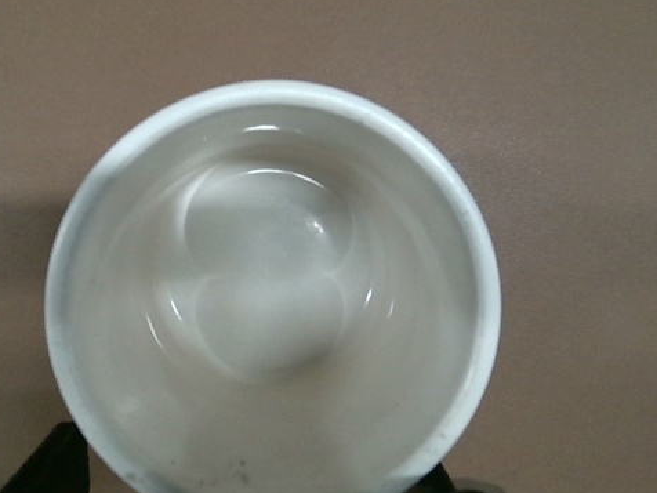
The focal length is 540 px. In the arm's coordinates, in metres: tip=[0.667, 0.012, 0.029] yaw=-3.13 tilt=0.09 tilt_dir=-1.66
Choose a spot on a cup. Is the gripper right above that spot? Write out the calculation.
Cup: pixel (275, 286)
Where the gripper would land: (238, 431)
Gap right in the picture ≈ 0.012 m
Gap up in the picture ≈ 0.042 m
Picture right, in the arm's axes = (cos(yaw), sin(yaw)) = (cos(-3.13), sin(-3.13)) = (-1.000, -0.012)
Picture up, in the arm's axes = (-sin(yaw), cos(yaw)) = (0.012, -1.000)
Move = gap right × picture right + gap up × picture up = 0.012 × (-1.000, -0.012) + 0.042 × (0.012, -1.000) = (-0.011, -0.042) m
New position = tip + move = (0.667, 0.012) + (-0.011, -0.042) = (0.656, -0.030) m
Distance to move = √((-0.011)² + (-0.042)²) = 0.043 m
Lined up (within 0.02 m)? 0.043 ≥ 0.02, so no
